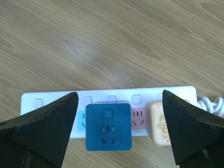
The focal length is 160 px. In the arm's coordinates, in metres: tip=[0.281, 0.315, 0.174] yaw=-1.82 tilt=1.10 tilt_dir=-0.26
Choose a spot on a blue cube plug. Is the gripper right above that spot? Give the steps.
Blue cube plug: pixel (108, 127)
Where the gripper would land: (122, 101)
Gap right in the picture ≈ -0.017 m
Gap up in the picture ≈ -0.035 m
Picture right, in the arm's axes = (cos(yaw), sin(yaw)) = (cos(-1.82), sin(-1.82)) = (-0.247, -0.969)
Picture up, in the arm's axes = (-sin(yaw), cos(yaw)) = (0.969, -0.247)
Move = gap right × picture right + gap up × picture up = -0.017 × (-0.247, -0.969) + (-0.035) × (0.969, -0.247) = (-0.030, 0.025) m
New position = tip + move = (0.281, 0.315) + (-0.030, 0.025) = (0.251, 0.340) m
Distance to move = √((-0.030)² + 0.025²) = 0.039 m
Lined up (within 0.02 m)? 0.039 ≥ 0.02, so no
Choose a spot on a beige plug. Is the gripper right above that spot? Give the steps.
Beige plug: pixel (160, 122)
Where the gripper would land: (122, 101)
Gap right in the picture ≈ 0.049 m
Gap up in the picture ≈ -0.031 m
Picture right, in the arm's axes = (cos(yaw), sin(yaw)) = (cos(-1.82), sin(-1.82)) = (-0.247, -0.969)
Picture up, in the arm's axes = (-sin(yaw), cos(yaw)) = (0.969, -0.247)
Move = gap right × picture right + gap up × picture up = 0.049 × (-0.247, -0.969) + (-0.031) × (0.969, -0.247) = (-0.042, -0.040) m
New position = tip + move = (0.281, 0.315) + (-0.042, -0.040) = (0.239, 0.275) m
Distance to move = √((-0.042)² + (-0.040)²) = 0.058 m
Lined up (within 0.02 m)? 0.058 ≥ 0.02, so no
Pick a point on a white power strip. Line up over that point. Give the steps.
White power strip: pixel (49, 97)
Where the gripper would land: (122, 101)
Gap right in the picture ≈ -0.124 m
Gap up in the picture ≈ 0.009 m
Picture right, in the arm's axes = (cos(yaw), sin(yaw)) = (cos(-1.82), sin(-1.82)) = (-0.247, -0.969)
Picture up, in the arm's axes = (-sin(yaw), cos(yaw)) = (0.969, -0.247)
Move = gap right × picture right + gap up × picture up = -0.124 × (-0.247, -0.969) + 0.009 × (0.969, -0.247) = (0.039, 0.118) m
New position = tip + move = (0.281, 0.315) + (0.039, 0.118) = (0.320, 0.433) m
Distance to move = √(0.039² + 0.118²) = 0.124 m
Lined up already (within 0.02 m)? 0.124 ≥ 0.02, so no
